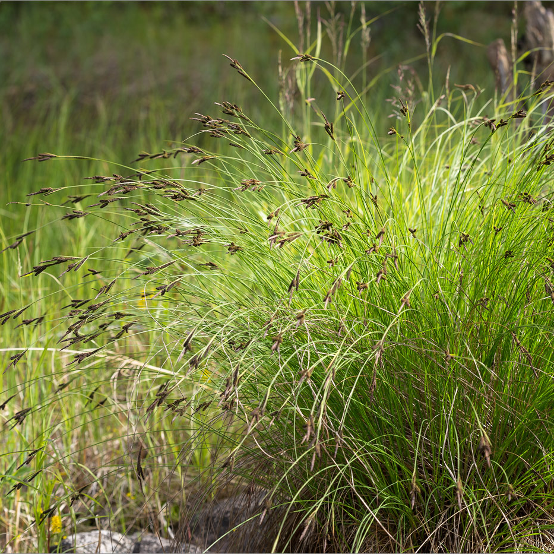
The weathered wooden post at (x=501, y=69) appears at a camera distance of 1.77 m.
